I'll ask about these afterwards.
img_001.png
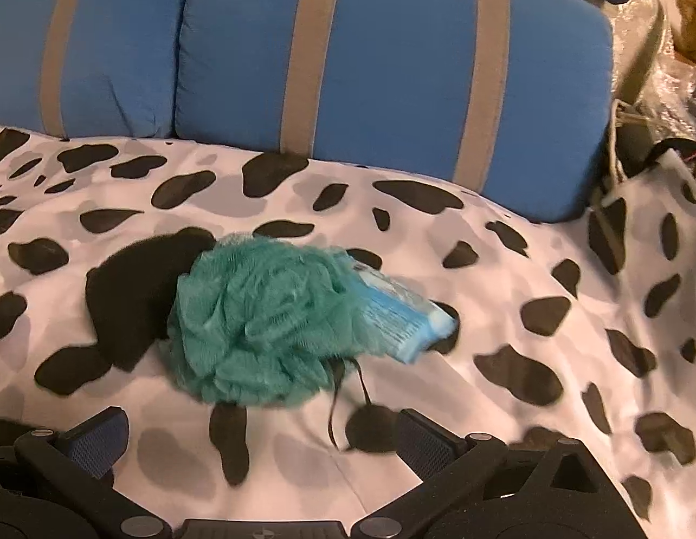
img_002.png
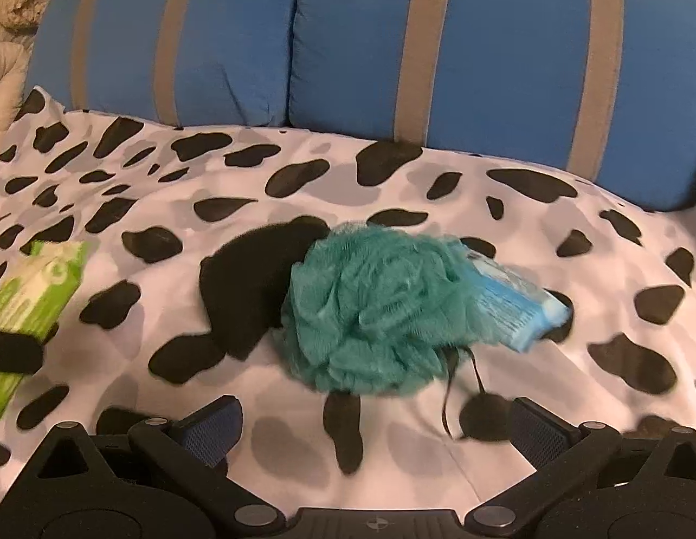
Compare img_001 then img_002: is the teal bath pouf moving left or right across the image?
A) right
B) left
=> A) right
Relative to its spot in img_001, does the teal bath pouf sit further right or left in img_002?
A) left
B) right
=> B) right
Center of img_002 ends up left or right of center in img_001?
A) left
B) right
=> A) left
